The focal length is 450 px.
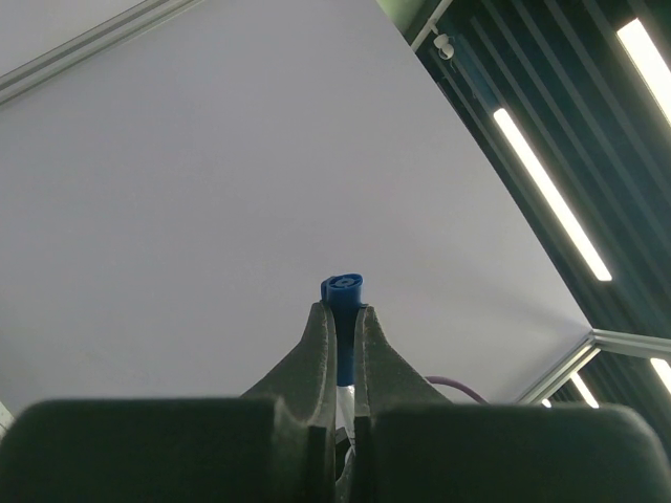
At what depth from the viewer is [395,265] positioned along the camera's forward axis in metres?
0.899

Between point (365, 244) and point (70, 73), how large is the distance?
610 millimetres

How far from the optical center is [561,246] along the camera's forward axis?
2.974 m

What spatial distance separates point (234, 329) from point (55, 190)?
1.284 feet

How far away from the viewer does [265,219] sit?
858 mm

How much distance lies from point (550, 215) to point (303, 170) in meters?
2.517

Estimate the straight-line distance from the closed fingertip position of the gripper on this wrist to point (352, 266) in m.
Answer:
0.735

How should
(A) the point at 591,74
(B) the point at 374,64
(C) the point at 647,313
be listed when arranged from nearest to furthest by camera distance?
(B) the point at 374,64 < (A) the point at 591,74 < (C) the point at 647,313

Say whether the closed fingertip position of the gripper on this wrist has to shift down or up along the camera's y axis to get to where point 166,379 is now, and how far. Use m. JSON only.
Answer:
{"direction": "down", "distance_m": 0.208}

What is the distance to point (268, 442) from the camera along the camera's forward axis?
33 millimetres

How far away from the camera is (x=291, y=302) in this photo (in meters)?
0.858

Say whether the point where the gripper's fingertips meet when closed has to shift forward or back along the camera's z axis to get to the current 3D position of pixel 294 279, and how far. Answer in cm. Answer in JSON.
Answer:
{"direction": "forward", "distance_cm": 71.3}

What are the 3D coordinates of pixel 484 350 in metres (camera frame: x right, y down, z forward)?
(0.313, 0.207, 0.925)

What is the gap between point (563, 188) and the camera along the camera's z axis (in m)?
2.696

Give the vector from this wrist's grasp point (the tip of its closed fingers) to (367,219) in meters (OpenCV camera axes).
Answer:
(0.059, -0.083, 0.744)

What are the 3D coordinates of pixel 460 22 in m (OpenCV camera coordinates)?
(0.753, -1.374, 2.667)

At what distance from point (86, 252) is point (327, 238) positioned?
42.6 centimetres

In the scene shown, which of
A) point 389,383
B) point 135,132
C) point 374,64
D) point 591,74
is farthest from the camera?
point 591,74

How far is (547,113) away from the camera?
100.78 inches

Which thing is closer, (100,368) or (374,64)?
(100,368)

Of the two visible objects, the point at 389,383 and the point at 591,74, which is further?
the point at 591,74

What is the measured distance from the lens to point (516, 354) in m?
0.938

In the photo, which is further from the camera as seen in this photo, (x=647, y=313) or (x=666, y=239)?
(x=647, y=313)

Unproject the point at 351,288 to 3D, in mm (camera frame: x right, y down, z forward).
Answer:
(5, 12, 139)

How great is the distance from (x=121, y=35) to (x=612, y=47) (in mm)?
2195

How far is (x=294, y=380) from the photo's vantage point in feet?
0.276

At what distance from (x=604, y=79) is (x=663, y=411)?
2.404 metres
